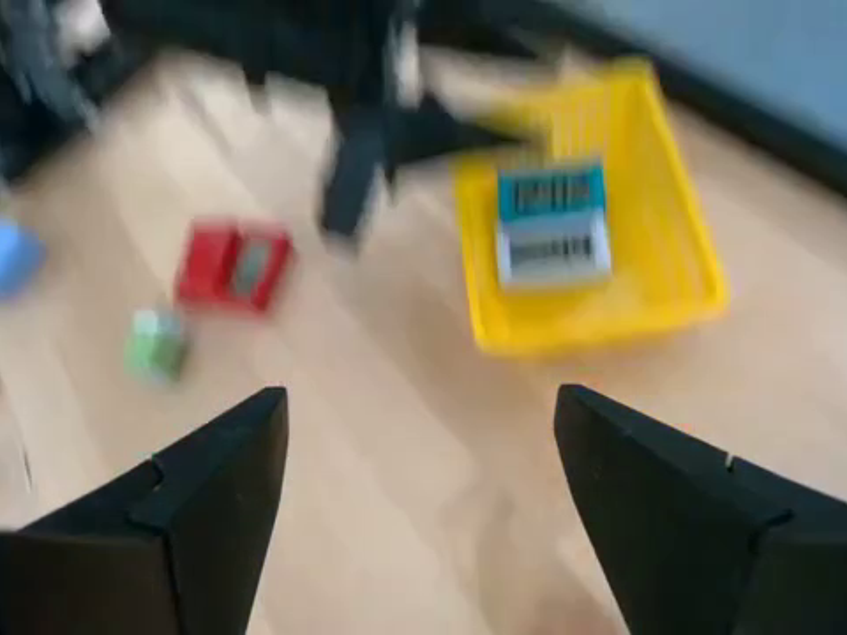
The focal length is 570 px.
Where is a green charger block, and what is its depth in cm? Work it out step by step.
Pixel: (156, 346)
Endpoints: (151, 377), (163, 313)
Size in the image = sqrt((163 - 151)**2 + (377 - 313)**2) = 65 px
Physical size ~ 4.2 cm
Depth = focal length * physical size / size in the image = 570 * 4.2 / 65 = 36.8 cm
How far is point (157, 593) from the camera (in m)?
0.057
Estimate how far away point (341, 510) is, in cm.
31.6
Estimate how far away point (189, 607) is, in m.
0.064
